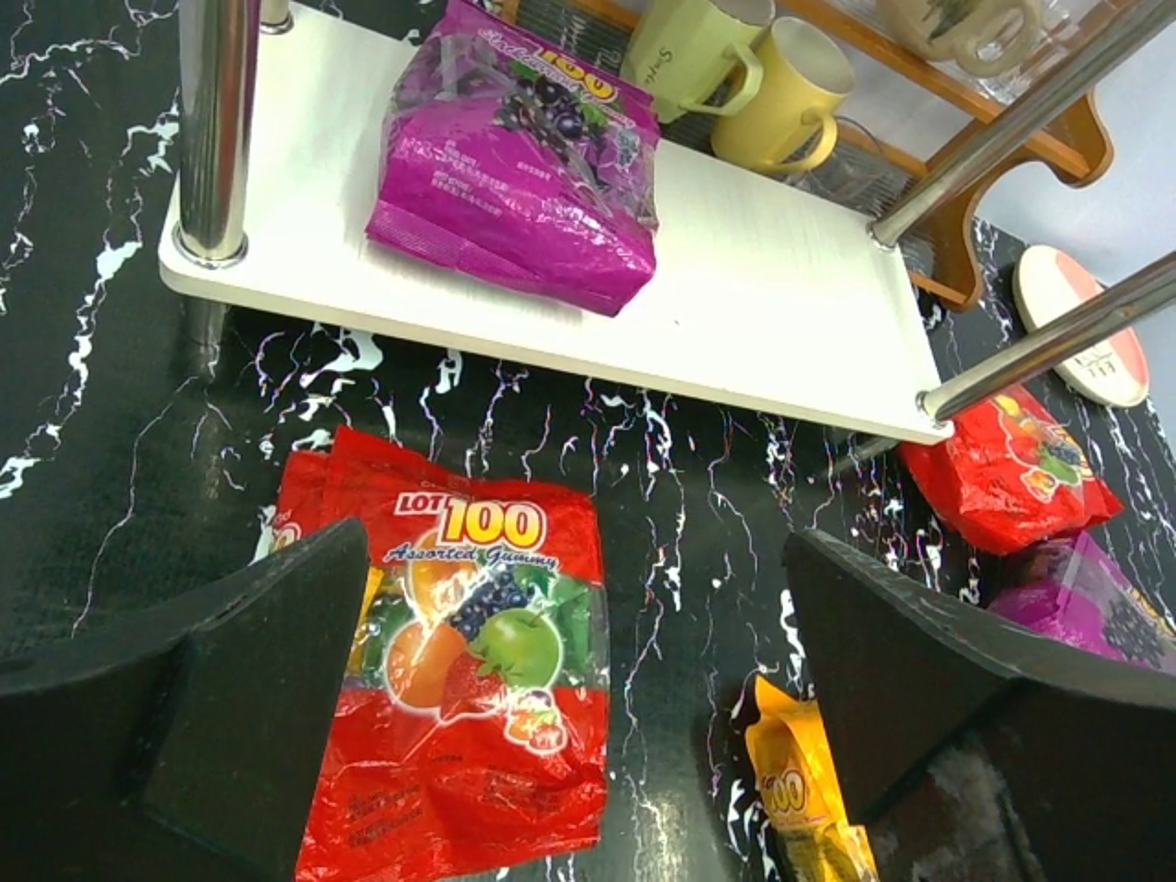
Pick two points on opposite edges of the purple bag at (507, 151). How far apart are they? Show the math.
Actual span: about 14.1 cm
Edge pixels: (391, 112), (652, 200)
Span in pixels = sqrt((652 - 391)^2 + (200 - 112)^2) = 275 px
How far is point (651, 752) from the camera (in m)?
0.381
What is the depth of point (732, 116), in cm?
57.0
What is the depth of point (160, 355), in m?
0.351
